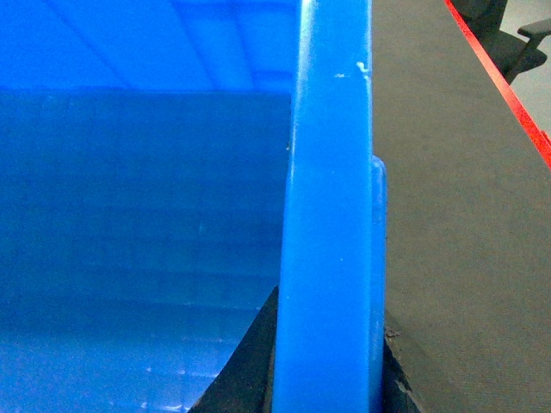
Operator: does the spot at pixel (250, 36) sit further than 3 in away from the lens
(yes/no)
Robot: Yes
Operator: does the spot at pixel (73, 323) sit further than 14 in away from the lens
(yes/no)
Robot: No
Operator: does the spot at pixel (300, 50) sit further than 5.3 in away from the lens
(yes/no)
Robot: No
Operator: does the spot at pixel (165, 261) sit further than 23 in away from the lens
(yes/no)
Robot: No
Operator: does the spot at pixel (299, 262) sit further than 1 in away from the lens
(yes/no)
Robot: Yes
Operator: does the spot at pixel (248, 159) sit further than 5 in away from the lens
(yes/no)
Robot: Yes
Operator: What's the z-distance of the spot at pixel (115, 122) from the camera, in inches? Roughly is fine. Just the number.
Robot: 10
